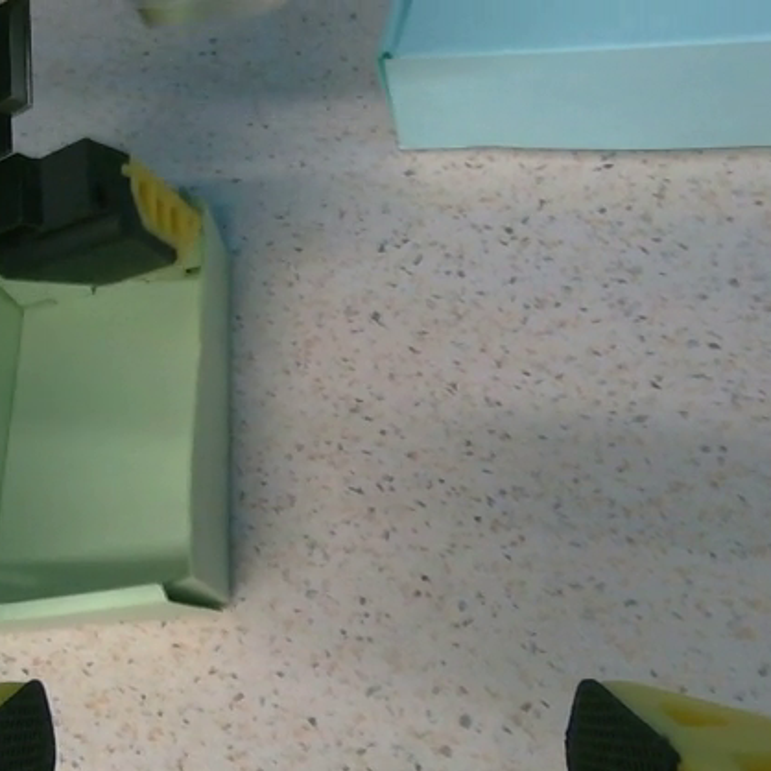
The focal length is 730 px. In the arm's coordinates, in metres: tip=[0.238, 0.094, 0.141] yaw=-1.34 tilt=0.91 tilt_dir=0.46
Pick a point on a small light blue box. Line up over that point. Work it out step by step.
Small light blue box: pixel (578, 74)
Spot straight below the gripper: (440, 746)
Offset right in the image ~ 0.069 m
Offset up in the image ~ 0.210 m
Image right, in the arm's axes = (cos(yaw), sin(yaw)) = (cos(-1.34), sin(-1.34)) = (0.229, -0.973)
Image up, in the arm's axes = (-sin(yaw), cos(yaw)) = (0.973, 0.229)
Move = offset right * image right + offset up * image up = 0.069 * (0.229, -0.973) + 0.210 * (0.973, 0.229) = (0.220, -0.019) m
Goal = tip + move = (0.238, 0.094) + (0.220, -0.019) = (0.458, 0.075) m
Distance to move = sqrt(0.220**2 + (-0.019)**2) = 0.221 m
Lined up already (within 0.02 m)? 0.221 >= 0.02, so no
